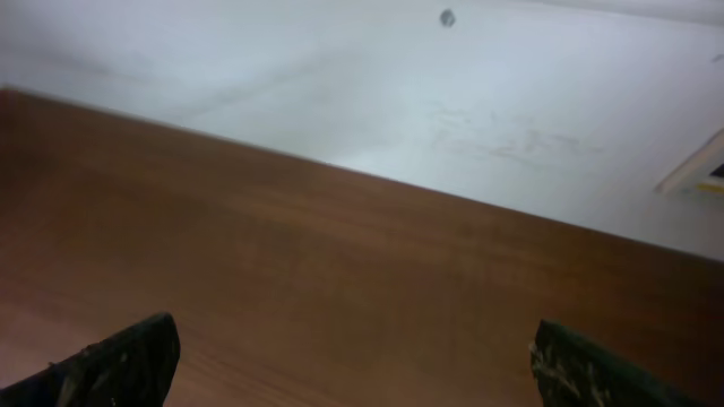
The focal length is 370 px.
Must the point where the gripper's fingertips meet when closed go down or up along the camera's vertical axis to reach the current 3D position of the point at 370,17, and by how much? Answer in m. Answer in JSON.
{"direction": "up", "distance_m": 0.267}

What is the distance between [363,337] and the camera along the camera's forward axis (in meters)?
0.556

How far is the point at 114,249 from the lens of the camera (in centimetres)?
64.4

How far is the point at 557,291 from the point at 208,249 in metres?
0.589

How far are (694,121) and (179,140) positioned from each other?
86.1cm

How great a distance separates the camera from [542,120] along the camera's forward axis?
0.500 m

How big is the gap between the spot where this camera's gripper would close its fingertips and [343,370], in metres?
0.484

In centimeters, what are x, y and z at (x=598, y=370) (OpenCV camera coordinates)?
(4.7, 3.2, 7.0)

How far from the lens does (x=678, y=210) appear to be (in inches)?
21.78

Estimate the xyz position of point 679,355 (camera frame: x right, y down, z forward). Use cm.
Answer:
(47.0, 22.4, 53.5)

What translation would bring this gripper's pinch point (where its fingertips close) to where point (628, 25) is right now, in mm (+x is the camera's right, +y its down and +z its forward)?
(279, -218, 282)

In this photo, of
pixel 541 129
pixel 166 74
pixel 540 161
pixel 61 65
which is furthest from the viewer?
pixel 61 65

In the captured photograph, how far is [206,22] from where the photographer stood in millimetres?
545

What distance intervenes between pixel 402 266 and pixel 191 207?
40.6 centimetres

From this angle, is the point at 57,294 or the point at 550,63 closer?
the point at 550,63

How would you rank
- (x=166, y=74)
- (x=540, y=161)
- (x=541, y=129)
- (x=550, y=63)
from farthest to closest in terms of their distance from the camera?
(x=166, y=74) > (x=540, y=161) > (x=541, y=129) > (x=550, y=63)

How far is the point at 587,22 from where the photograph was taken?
386 millimetres

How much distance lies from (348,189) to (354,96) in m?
0.193

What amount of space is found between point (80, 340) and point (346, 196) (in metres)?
0.482

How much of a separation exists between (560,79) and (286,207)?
1.568 ft

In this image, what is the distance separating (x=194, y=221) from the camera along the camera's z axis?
0.674 m

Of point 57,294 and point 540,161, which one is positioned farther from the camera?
point 57,294

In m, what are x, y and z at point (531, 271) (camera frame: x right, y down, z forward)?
(0.287, 0.115, 0.609)

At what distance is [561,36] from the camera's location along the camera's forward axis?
40.6cm

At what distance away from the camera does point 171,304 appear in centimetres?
58.7

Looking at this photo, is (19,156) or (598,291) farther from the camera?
(19,156)

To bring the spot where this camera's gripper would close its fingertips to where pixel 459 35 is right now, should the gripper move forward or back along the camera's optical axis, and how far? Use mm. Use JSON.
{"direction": "forward", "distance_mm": 347}
